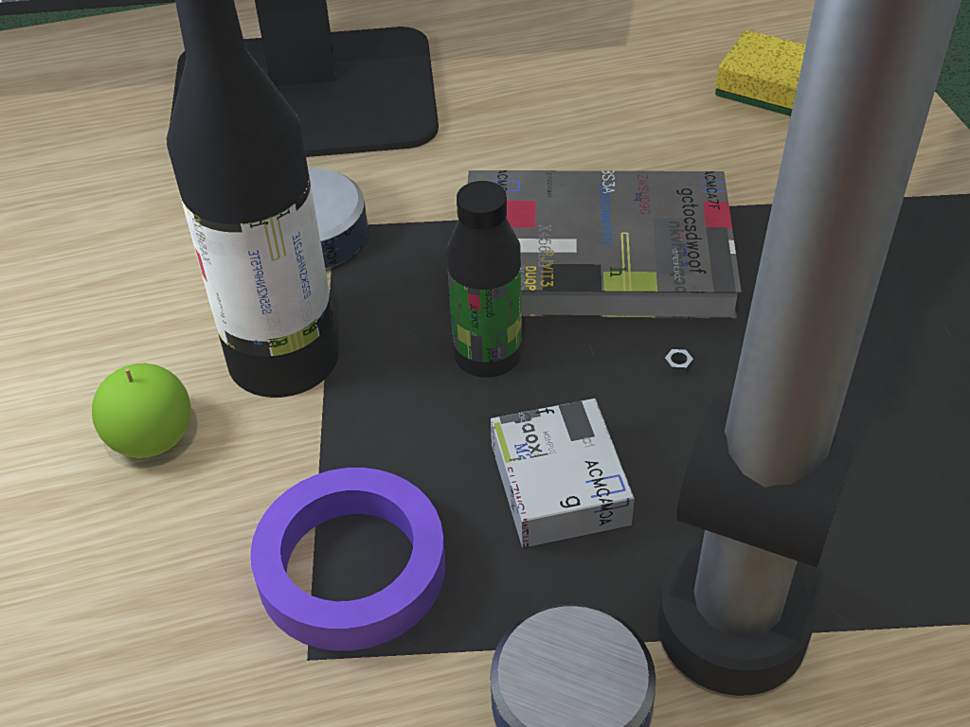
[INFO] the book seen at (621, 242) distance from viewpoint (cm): 85.6
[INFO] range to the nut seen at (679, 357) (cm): 80.9
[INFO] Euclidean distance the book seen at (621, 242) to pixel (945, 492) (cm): 27.4
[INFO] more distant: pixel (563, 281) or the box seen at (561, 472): pixel (563, 281)
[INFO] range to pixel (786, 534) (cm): 54.5
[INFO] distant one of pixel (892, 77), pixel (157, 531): pixel (157, 531)
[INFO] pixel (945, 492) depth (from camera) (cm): 73.3
